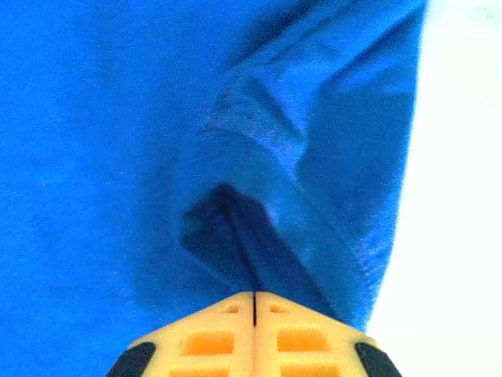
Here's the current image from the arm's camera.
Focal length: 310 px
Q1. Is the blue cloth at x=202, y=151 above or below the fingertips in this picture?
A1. above

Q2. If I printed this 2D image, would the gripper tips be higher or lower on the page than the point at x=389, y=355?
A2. higher

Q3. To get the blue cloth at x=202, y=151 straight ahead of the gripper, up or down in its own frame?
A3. up

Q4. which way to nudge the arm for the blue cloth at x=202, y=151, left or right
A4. left

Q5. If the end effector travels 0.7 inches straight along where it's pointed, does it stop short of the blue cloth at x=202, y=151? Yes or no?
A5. yes

